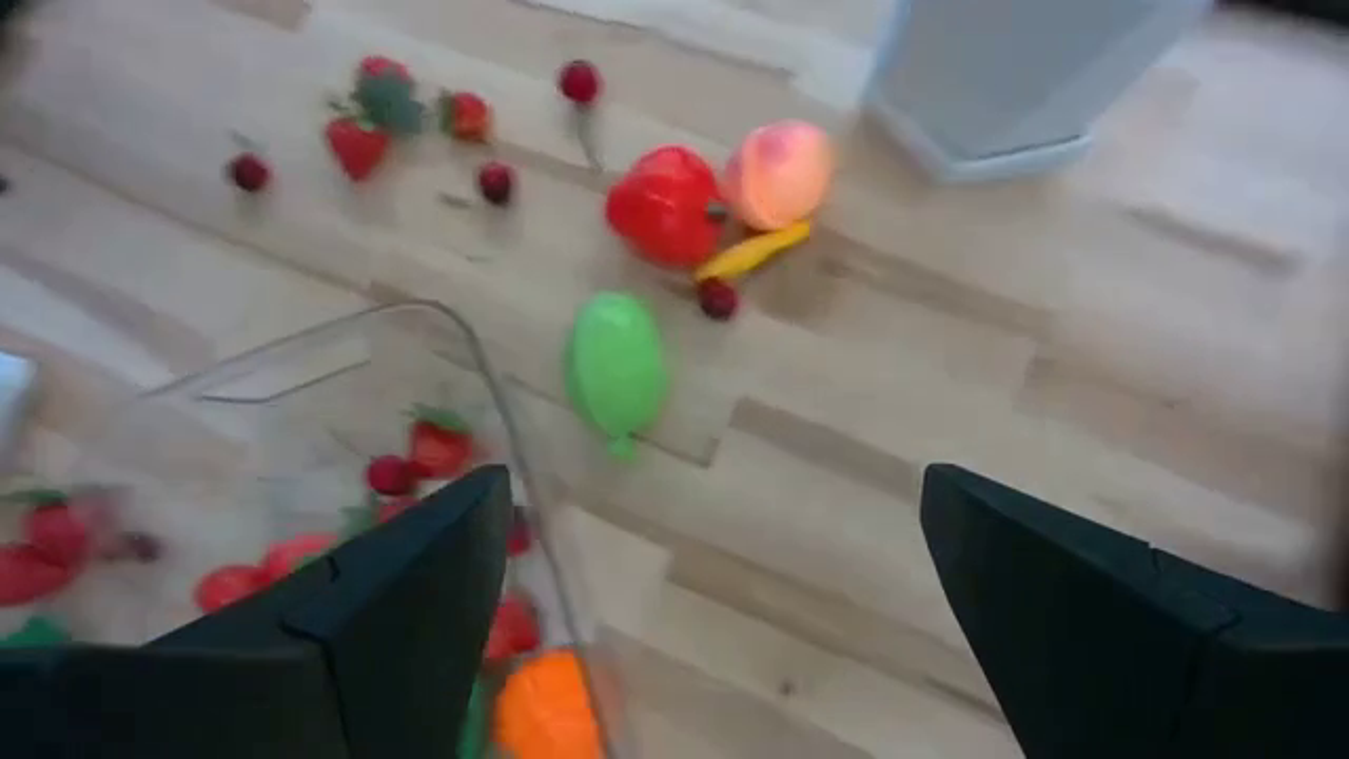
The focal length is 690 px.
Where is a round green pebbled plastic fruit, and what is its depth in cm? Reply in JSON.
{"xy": [616, 355], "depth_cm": 32.4}
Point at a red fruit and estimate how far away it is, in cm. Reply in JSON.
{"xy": [359, 144], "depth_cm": 39.3}
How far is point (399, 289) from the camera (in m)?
0.392
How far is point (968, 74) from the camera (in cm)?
30.5
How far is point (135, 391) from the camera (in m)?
0.391
